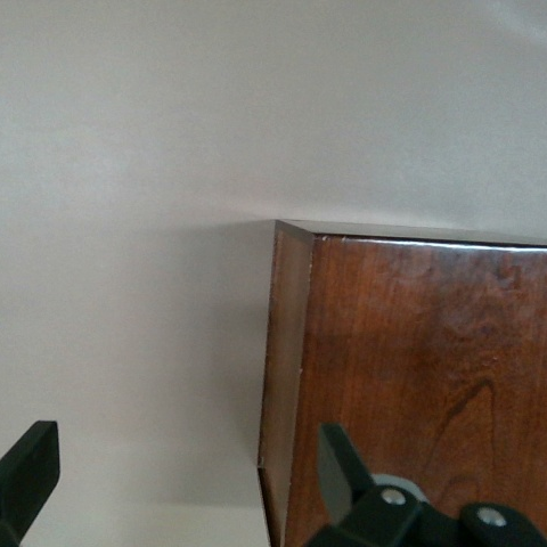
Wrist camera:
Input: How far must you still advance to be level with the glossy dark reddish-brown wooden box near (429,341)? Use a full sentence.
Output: The remaining forward travel before the fingers are even with the glossy dark reddish-brown wooden box is 199 millimetres.
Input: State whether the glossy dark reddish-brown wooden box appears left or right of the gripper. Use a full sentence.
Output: Relative to the gripper, the glossy dark reddish-brown wooden box is on the right.
